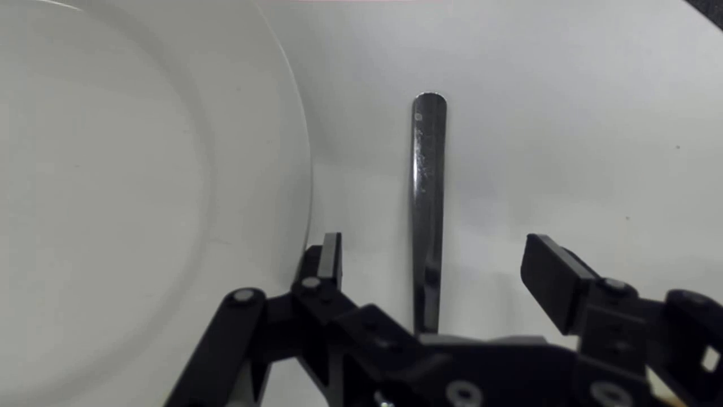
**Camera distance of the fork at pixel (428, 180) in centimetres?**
roughly 18.0 cm

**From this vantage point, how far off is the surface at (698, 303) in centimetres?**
roughly 10.8 cm

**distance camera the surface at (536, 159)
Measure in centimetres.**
roughly 18.5 cm

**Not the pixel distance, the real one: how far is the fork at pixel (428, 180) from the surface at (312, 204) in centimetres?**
roughly 5.5 cm

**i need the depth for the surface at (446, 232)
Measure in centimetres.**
roughly 18.0 cm

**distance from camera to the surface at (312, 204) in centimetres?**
roughly 17.7 cm

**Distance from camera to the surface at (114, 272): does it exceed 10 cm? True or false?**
true

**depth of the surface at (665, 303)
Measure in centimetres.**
roughly 11.1 cm

